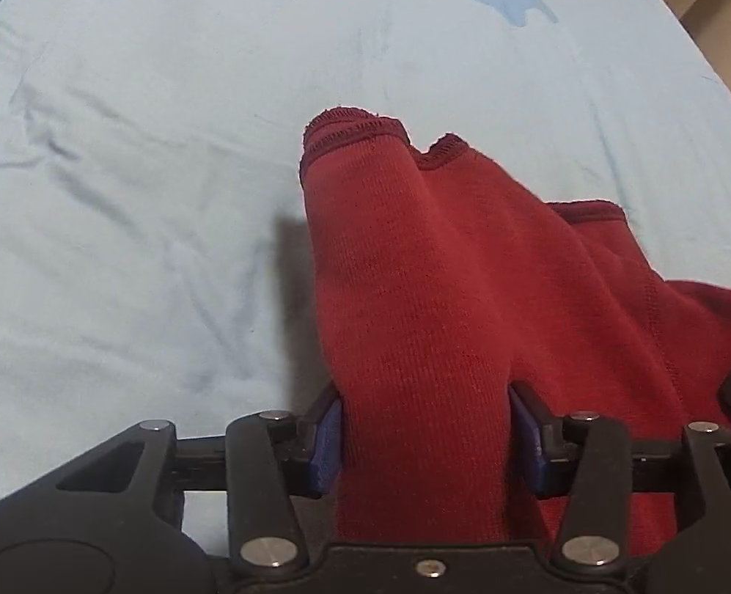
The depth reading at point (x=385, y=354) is 140 millimetres.
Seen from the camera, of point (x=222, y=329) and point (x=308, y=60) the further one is point (x=308, y=60).
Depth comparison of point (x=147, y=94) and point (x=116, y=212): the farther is point (x=147, y=94).
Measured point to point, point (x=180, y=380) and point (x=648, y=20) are 918 millimetres apart.
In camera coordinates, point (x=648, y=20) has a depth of 749 millimetres.
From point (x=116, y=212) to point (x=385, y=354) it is 130 millimetres.
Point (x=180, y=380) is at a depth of 180 millimetres.
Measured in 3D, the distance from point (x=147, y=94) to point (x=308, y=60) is 112 millimetres.
